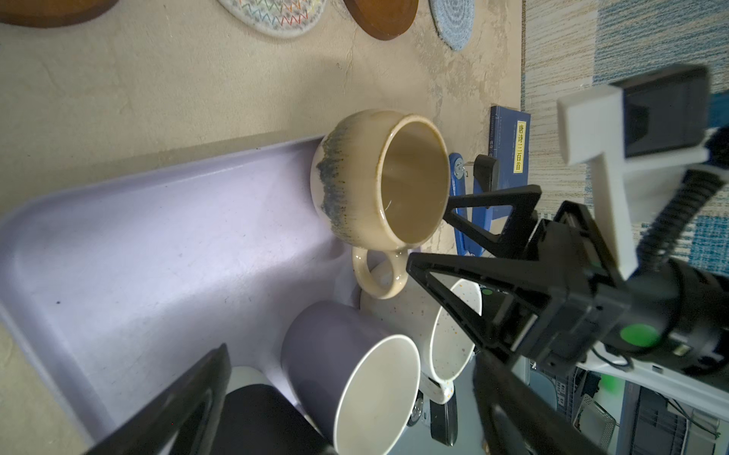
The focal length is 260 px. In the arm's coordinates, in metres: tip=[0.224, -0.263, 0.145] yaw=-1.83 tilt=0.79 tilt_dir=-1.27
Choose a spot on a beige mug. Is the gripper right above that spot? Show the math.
Beige mug: at (360, 181)
Where the gripper would land: (243, 282)
Gap right in the image ≈ 0.045 m
Gap up in the image ≈ 0.068 m
Image right, in the arm's axes = (cos(yaw), sin(yaw)) = (cos(-1.83), sin(-1.83)) = (-0.256, -0.967)
Image up, in the arm's axes = (-sin(yaw), cos(yaw)) = (0.967, -0.256)
Move = gap right * image right + gap up * image up = 0.045 * (-0.256, -0.967) + 0.068 * (0.967, -0.256) = (0.054, -0.061) m
New position = tip + move = (0.224, -0.263) + (0.054, -0.061) = (0.278, -0.324) m
Distance to move = sqrt(0.054^2 + (-0.061)^2) = 0.081 m
Lined up (within 0.02 m)? 0.081 >= 0.02, so no
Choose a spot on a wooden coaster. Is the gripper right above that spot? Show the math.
Wooden coaster: at (385, 18)
Where the gripper would land: (243, 282)
Gap right in the image ≈ 0.132 m
Gap up in the image ≈ 0.217 m
Image right, in the arm's axes = (cos(yaw), sin(yaw)) = (cos(-1.83), sin(-1.83)) = (-0.256, -0.967)
Image up, in the arm's axes = (-sin(yaw), cos(yaw)) = (0.967, -0.256)
Move = gap right * image right + gap up * image up = 0.132 * (-0.256, -0.967) + 0.217 * (0.967, -0.256) = (0.176, -0.183) m
New position = tip + move = (0.224, -0.263) + (0.176, -0.183) = (0.400, -0.446) m
Distance to move = sqrt(0.176^2 + (-0.183)^2) = 0.254 m
Lined up (within 0.02 m)? 0.254 >= 0.02, so no
